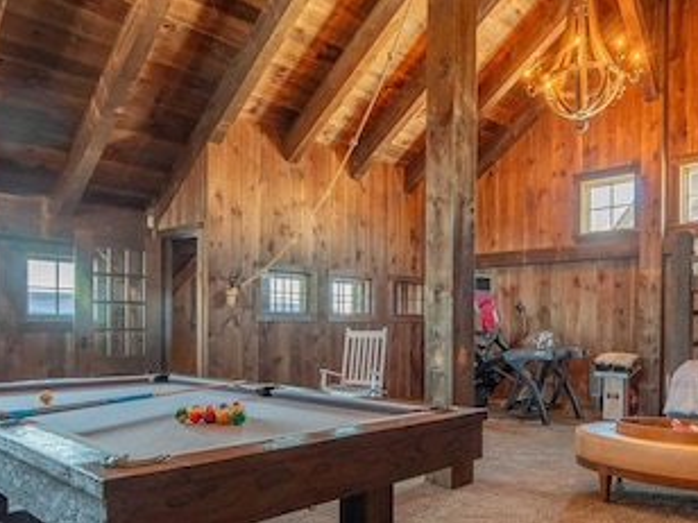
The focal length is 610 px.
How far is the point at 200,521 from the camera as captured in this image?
1320 mm

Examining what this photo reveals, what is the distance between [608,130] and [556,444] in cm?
370

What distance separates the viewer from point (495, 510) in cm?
310

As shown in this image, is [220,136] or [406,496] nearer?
[406,496]

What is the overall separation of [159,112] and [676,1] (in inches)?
204

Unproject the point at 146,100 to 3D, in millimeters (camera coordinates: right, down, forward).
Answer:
(-1640, -1290, 5443)

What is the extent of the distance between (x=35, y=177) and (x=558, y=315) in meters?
5.52

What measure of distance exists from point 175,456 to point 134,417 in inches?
35.6

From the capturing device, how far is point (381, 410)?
217cm

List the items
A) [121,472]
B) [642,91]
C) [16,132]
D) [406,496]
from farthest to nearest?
1. [642,91]
2. [16,132]
3. [406,496]
4. [121,472]

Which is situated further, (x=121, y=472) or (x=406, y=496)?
(x=406, y=496)

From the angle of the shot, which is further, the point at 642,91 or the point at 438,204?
the point at 642,91

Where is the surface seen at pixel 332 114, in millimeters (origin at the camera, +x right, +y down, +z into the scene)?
(-124, -1387, 6159)

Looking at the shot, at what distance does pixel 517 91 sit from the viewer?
23.7 feet

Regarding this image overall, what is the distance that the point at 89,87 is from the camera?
16.9ft

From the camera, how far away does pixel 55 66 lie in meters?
4.93

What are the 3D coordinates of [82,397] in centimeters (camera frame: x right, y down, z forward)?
(-112, 60, 267)

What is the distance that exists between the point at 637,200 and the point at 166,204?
4.86m

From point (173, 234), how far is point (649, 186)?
4819mm

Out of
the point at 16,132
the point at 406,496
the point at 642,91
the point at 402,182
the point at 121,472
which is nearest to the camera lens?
the point at 121,472

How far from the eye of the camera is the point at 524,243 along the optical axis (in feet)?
24.1

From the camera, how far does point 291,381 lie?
6507 millimetres

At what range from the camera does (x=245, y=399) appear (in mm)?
2645
